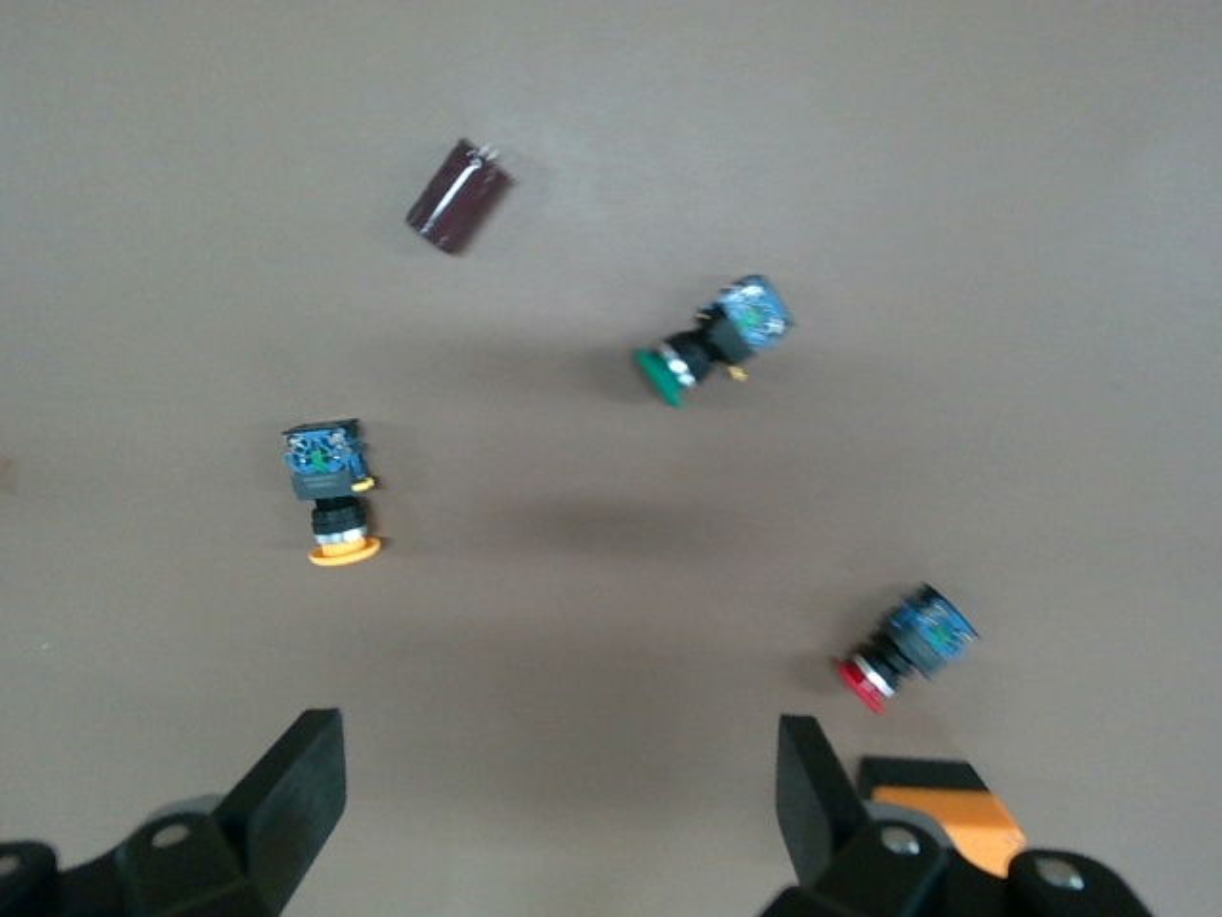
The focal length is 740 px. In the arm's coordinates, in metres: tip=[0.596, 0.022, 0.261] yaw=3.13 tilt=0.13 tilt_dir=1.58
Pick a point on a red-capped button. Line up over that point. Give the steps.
Red-capped button: pixel (902, 648)
Going straight down, the gripper lands at: (590, 452)
Offset right in the picture: about 0.182 m
Offset up in the picture: about -0.116 m
Picture right, in the arm's axes = (cos(yaw), sin(yaw)) = (cos(3.13), sin(3.13)) = (-1.000, 0.012)
Picture up, in the arm's axes = (-sin(yaw), cos(yaw)) = (-0.012, -1.000)
Move = offset right * picture right + offset up * picture up = 0.182 * (-1.000, 0.012) + (-0.116) * (-0.012, -1.000) = (-0.181, 0.118) m
Goal = tip + move = (0.596, 0.022) + (-0.181, 0.118) = (0.415, 0.140) m
Length of the move = sqrt((-0.181)^2 + 0.118^2) = 0.216 m
Lined up to begin with (within 0.02 m)? 0.216 >= 0.02, so no
